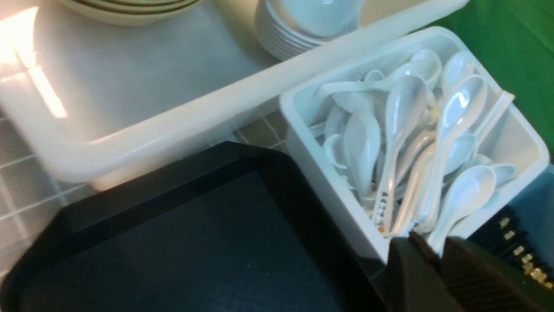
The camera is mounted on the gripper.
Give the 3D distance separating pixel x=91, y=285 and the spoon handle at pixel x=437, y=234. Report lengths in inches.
~13 inches
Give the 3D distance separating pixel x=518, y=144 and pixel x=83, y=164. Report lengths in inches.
~19 inches
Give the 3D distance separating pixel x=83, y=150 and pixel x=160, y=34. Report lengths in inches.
~11 inches
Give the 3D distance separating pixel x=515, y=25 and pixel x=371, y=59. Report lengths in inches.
~7 inches
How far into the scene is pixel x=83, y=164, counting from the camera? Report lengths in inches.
~10 inches
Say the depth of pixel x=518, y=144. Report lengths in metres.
~0.50 metres
